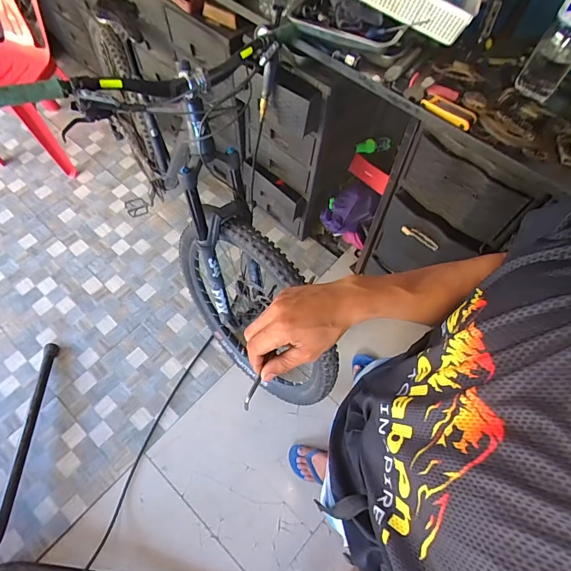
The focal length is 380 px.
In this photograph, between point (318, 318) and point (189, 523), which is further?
point (189, 523)

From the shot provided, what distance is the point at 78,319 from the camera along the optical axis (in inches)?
60.06

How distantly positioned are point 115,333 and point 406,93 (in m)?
1.305

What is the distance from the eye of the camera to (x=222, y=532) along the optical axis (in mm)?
1217

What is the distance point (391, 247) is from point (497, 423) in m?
1.045

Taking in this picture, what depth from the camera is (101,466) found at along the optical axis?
1.296 m

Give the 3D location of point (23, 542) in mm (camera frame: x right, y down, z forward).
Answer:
(-816, 802, 1191)

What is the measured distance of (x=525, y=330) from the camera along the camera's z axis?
0.248 metres

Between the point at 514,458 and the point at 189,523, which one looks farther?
the point at 189,523

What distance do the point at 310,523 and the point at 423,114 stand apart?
123.3 cm

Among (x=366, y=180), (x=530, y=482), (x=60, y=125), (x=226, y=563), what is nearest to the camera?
(x=530, y=482)

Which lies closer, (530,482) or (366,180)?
(530,482)

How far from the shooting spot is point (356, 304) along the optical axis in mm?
429

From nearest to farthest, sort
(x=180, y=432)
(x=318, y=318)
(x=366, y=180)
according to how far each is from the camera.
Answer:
(x=318, y=318)
(x=180, y=432)
(x=366, y=180)

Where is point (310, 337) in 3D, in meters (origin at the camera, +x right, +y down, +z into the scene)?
(0.028, 0.057, 0.417)

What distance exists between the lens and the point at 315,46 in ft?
3.211

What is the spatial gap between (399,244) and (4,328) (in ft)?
5.032

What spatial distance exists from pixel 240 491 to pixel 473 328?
121.2 centimetres

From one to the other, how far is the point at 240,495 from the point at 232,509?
4.9cm

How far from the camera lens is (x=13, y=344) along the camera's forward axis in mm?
1475

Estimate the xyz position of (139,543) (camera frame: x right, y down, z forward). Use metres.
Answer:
(-0.458, 0.810, 1.200)

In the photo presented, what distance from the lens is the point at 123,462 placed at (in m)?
1.300

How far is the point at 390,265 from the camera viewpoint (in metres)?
1.337
